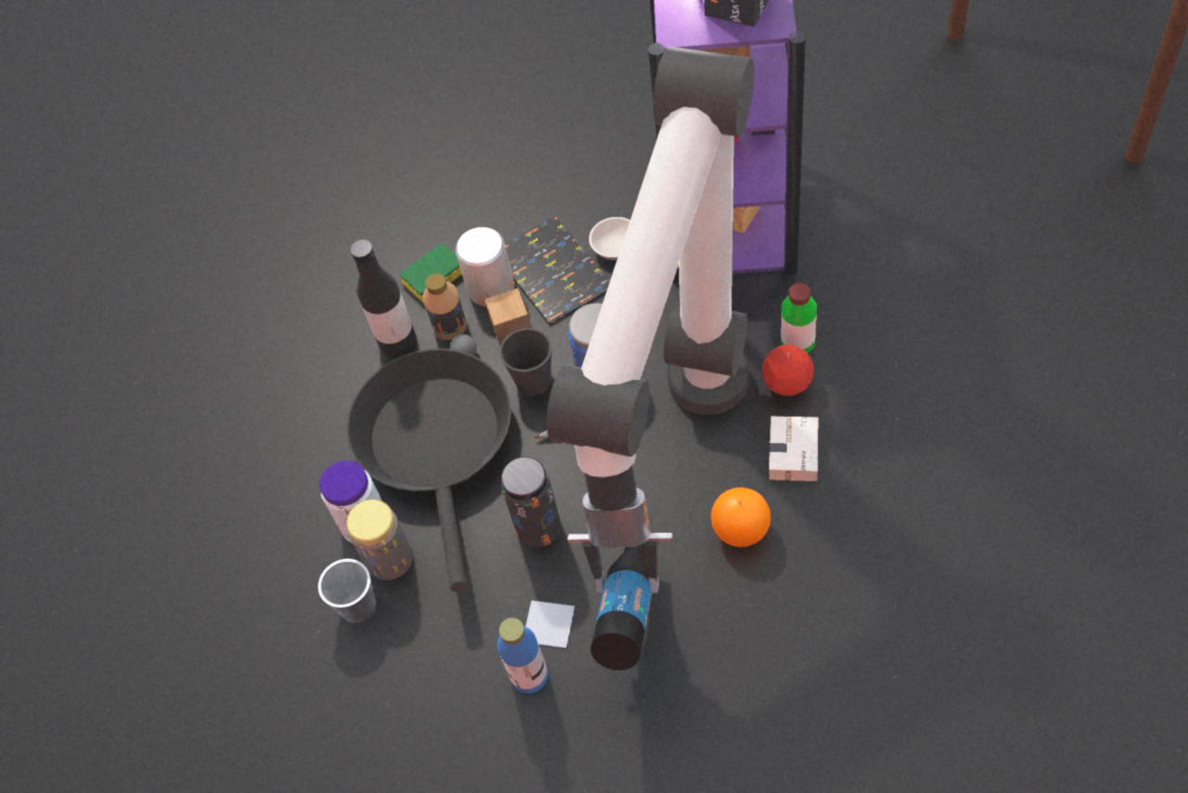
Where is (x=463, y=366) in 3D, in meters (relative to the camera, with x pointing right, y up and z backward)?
(-0.194, 0.045, -2.047)

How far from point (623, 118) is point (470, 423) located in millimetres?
634

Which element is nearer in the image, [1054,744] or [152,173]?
[1054,744]

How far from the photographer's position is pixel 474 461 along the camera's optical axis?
6.509 feet

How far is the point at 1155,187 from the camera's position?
2.126 m

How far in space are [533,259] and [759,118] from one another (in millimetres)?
470

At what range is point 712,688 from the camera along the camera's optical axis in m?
1.769

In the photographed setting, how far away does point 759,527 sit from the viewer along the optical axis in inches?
71.82

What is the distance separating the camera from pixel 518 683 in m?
1.768

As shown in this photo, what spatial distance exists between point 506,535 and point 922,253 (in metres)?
0.770

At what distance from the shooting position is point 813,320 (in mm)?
1970

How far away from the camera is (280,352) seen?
2.130 metres

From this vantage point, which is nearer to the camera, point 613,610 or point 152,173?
point 613,610

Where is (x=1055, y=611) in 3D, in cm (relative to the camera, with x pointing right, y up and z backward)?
(59.5, -27.7, -177.7)

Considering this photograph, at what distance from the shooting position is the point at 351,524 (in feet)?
5.948

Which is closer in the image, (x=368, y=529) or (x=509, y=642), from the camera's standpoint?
(x=509, y=642)

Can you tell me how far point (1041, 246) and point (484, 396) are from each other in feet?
2.864
